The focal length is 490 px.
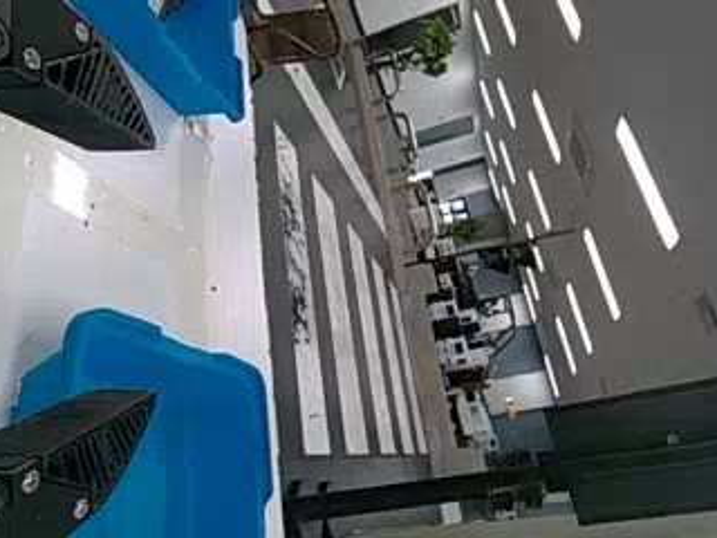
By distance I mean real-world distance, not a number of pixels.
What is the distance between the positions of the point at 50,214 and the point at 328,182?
14.096 ft

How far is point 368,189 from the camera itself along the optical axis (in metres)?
6.733

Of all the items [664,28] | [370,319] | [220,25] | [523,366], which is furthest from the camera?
[523,366]

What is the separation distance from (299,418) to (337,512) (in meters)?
1.063

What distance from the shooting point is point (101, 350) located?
31.4cm

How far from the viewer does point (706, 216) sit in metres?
3.587

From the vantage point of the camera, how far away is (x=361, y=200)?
605.6cm

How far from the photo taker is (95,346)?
30.6 centimetres

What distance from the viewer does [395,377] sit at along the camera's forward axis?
214.47 inches

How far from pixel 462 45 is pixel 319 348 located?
244.73 inches

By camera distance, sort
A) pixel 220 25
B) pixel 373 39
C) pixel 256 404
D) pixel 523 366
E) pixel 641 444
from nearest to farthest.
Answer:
pixel 256 404 → pixel 220 25 → pixel 641 444 → pixel 373 39 → pixel 523 366

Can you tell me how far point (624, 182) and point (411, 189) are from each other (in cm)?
358.8

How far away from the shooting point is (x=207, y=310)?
0.552m

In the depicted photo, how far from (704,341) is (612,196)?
1.776 metres

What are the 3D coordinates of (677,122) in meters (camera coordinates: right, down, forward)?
(2.295, -1.061, 3.639)

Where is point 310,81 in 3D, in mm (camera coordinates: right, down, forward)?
(-501, -1925, 4959)

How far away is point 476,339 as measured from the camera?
9787 mm

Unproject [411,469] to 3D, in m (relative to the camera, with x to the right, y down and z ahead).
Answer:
(0.538, 2.087, 5.101)

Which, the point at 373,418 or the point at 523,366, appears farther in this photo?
the point at 523,366

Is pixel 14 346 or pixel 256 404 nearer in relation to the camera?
pixel 14 346

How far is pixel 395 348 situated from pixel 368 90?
4.313 meters

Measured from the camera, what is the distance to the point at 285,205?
127.45 inches

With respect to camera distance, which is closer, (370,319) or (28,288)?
(28,288)
